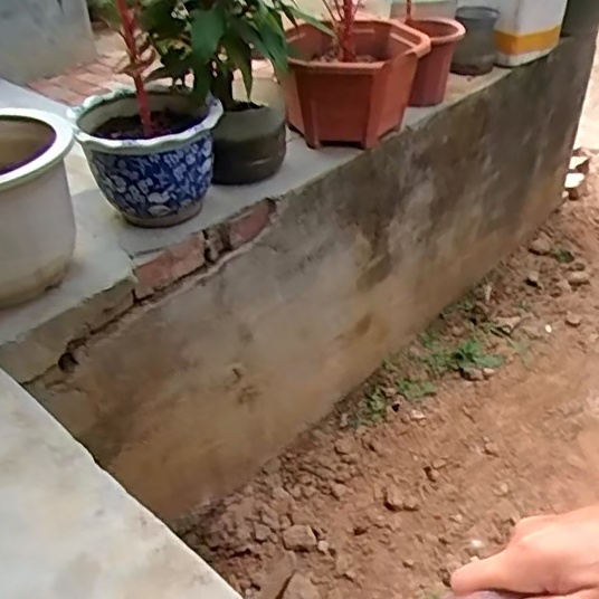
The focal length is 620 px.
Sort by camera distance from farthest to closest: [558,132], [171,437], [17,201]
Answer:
[558,132] > [171,437] > [17,201]

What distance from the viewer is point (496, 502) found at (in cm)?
120.2

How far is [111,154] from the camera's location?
0.794 meters

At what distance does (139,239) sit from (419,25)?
720 mm

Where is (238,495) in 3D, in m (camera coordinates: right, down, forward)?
(-0.122, 0.391, 1.240)

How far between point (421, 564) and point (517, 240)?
114.9 cm

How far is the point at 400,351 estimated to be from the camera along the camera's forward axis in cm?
156.2

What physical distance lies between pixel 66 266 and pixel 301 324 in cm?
50.2

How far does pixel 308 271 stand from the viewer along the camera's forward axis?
1129 millimetres

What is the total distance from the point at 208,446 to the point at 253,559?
0.221 meters

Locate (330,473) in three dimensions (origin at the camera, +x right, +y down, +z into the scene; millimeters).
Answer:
(64, 359, 1285)

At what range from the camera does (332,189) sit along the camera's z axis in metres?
1.067

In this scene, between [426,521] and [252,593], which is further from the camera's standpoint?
[426,521]

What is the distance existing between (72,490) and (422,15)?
109.0 cm

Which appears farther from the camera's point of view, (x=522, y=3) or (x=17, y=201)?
(x=522, y=3)

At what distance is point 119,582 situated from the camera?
47.5 cm

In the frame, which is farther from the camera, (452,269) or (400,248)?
(452,269)

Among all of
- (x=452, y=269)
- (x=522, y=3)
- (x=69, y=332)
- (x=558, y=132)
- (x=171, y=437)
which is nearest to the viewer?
(x=69, y=332)

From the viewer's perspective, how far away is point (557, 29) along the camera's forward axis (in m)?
1.480

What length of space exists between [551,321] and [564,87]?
0.663 meters

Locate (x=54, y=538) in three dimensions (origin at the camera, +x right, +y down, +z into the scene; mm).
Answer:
(-201, 195, 509)

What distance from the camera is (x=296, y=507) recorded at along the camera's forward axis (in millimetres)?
1210

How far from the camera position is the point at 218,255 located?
3.093 ft
